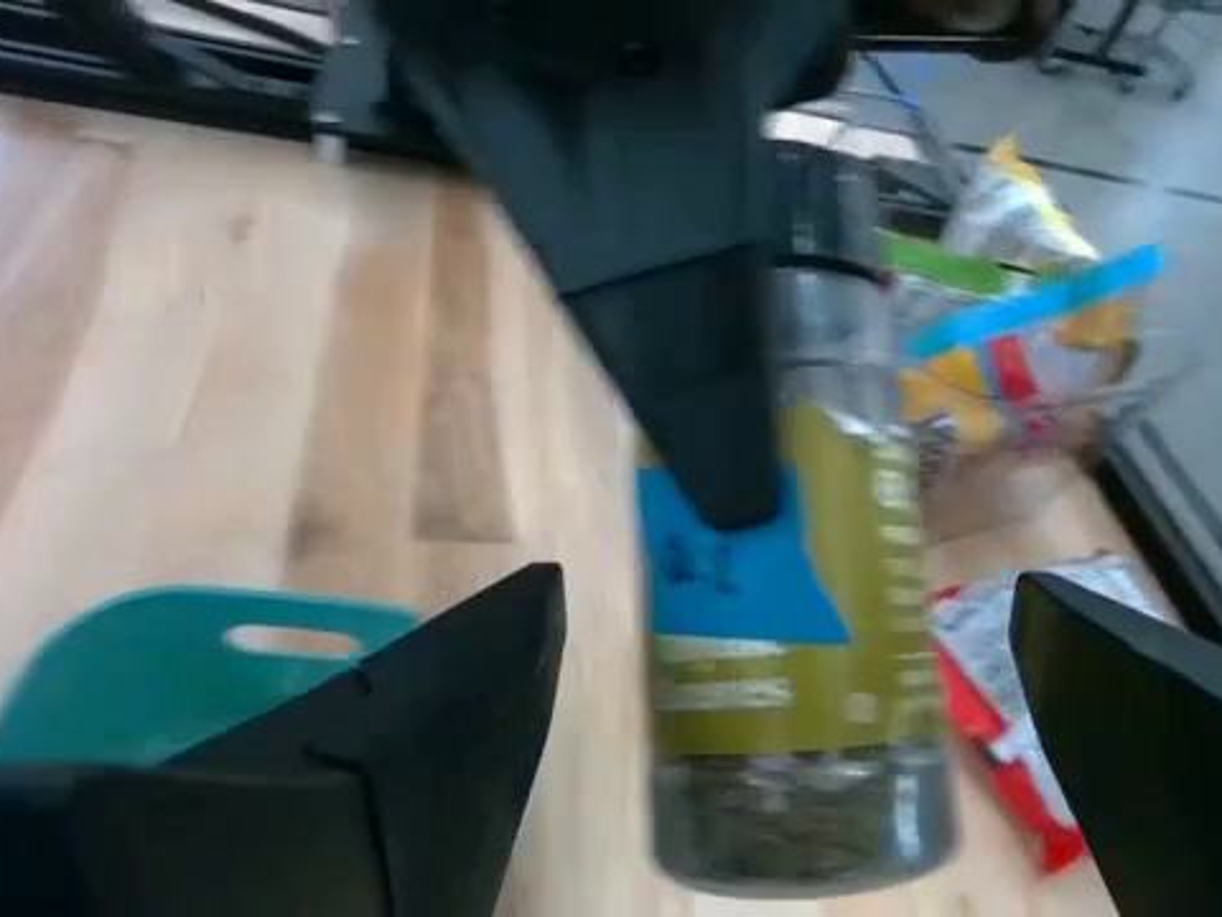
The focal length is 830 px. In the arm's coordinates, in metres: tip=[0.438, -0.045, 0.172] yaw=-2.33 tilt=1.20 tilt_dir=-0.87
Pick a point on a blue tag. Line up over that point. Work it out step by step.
Blue tag: pixel (734, 589)
Where the gripper would land: (794, 602)
Gap right in the picture ≈ -0.008 m
Gap up in the picture ≈ 0.001 m
Picture right, in the arm's axes = (cos(yaw), sin(yaw)) = (cos(-2.33), sin(-2.33)) = (-0.688, -0.725)
Picture up, in the arm's axes = (-sin(yaw), cos(yaw)) = (0.725, -0.688)
Move = gap right · picture right + gap up · picture up = -0.008 · (-0.688, -0.725) + 0.001 · (0.725, -0.688) = (0.006, 0.005) m
Goal = tip + move = (0.438, -0.045) + (0.006, 0.005) = (0.444, -0.040) m
Length of the move = √(0.006² + 0.005²) = 0.008 m
Already lined up (within 0.02 m)? 0.008 < 0.02, so yes
